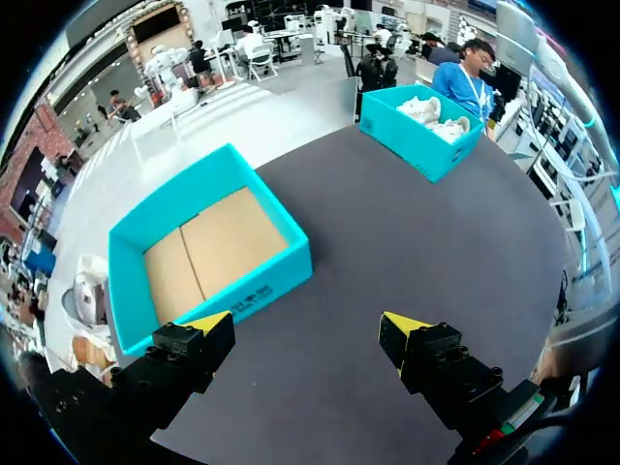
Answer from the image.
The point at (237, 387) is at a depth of 0.290 m.
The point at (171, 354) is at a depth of 0.058 m.
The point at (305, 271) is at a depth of 0.347 m.
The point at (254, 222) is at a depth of 0.445 m.
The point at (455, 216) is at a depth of 0.425 m.
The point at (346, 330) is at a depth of 0.334 m.
